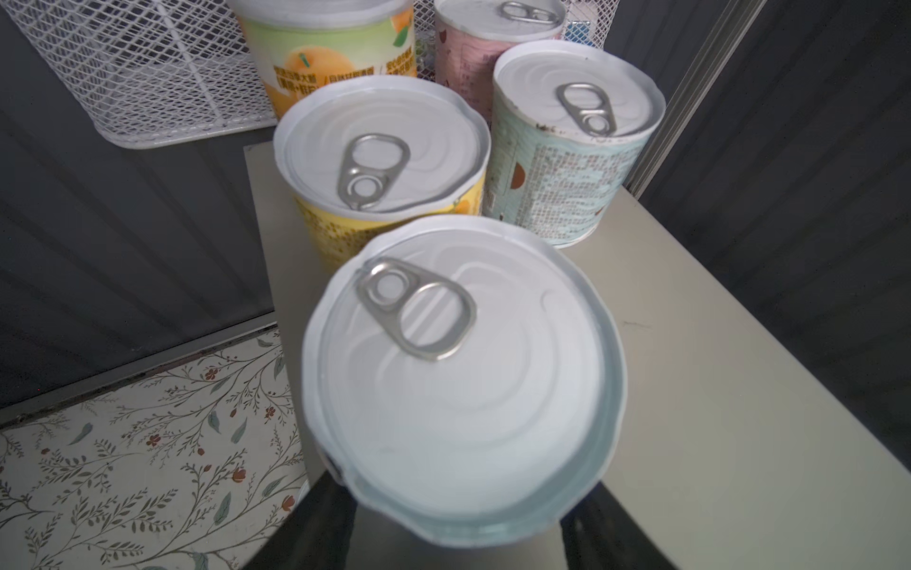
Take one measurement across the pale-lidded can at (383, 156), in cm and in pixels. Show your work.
Physical span ~ 7.4 cm
Edge pixels: (292, 192), (482, 119)
Span in pixels = sqrt((482 - 292)**2 + (192 - 119)**2) = 204 px
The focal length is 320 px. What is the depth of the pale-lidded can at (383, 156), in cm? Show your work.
Depth = focal length * physical span / span in pixels = 320 * 7.4 / 204 = 11.6 cm
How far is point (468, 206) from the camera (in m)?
0.112
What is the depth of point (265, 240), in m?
0.164
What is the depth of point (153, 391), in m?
0.452
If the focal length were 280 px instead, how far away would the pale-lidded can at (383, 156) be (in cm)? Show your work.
Depth = focal length * physical span / span in pixels = 280 * 7.4 / 204 = 10.2 cm
